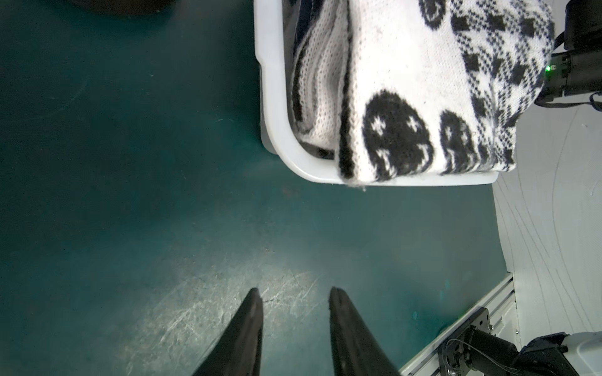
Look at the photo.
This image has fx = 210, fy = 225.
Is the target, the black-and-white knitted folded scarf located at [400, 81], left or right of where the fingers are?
right
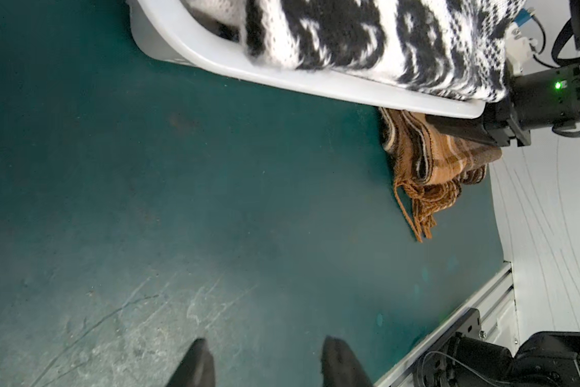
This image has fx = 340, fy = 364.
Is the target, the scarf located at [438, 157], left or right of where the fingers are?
right
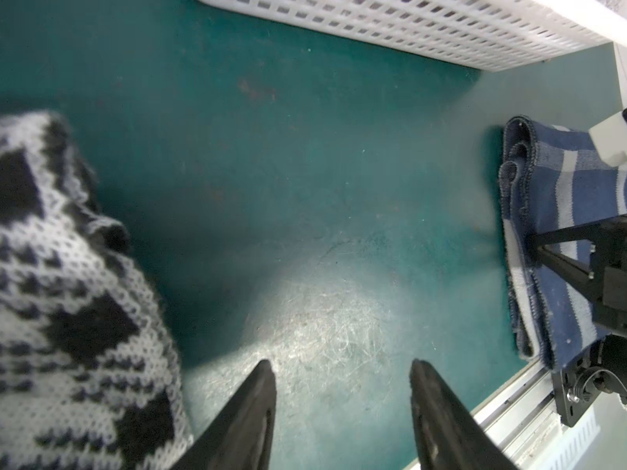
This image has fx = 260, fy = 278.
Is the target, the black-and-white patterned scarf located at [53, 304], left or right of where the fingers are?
left
